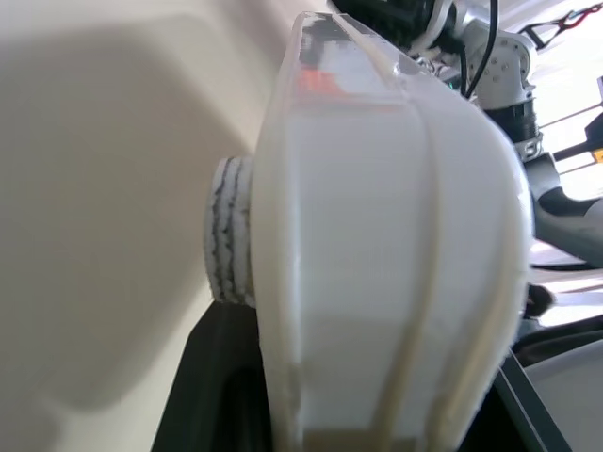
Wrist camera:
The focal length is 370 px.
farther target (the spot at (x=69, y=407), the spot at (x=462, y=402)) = spot at (x=69, y=407)
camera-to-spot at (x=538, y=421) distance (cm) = 6
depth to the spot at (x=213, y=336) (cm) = 7
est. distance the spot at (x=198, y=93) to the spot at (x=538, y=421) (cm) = 17
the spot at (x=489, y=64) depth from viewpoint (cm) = 32
